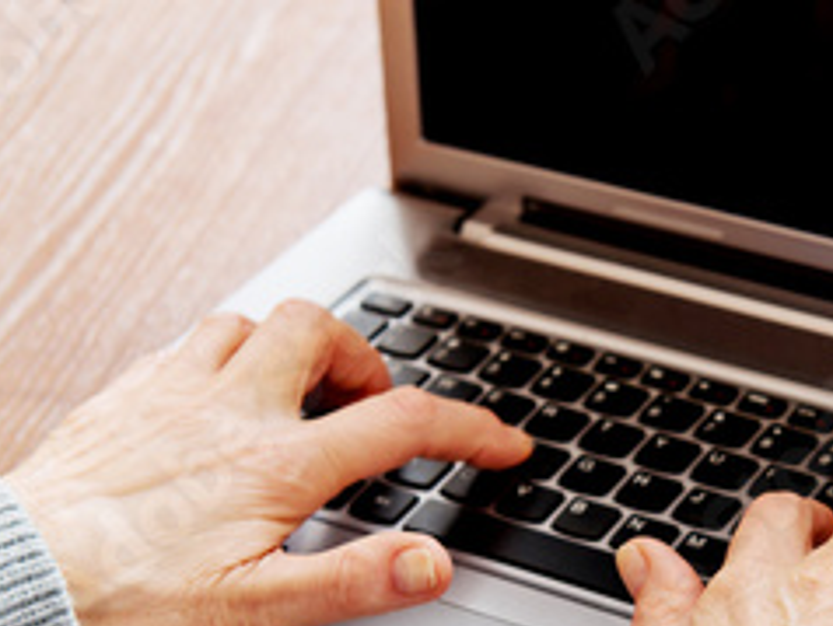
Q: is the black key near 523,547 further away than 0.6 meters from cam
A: yes
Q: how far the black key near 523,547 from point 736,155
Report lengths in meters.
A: 0.152
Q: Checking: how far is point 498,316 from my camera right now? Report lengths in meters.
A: 0.904
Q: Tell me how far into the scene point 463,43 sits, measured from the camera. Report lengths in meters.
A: 0.907
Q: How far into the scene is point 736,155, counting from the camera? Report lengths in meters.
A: 0.882
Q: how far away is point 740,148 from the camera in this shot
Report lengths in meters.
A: 0.879
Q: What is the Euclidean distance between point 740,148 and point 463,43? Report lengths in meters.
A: 0.100
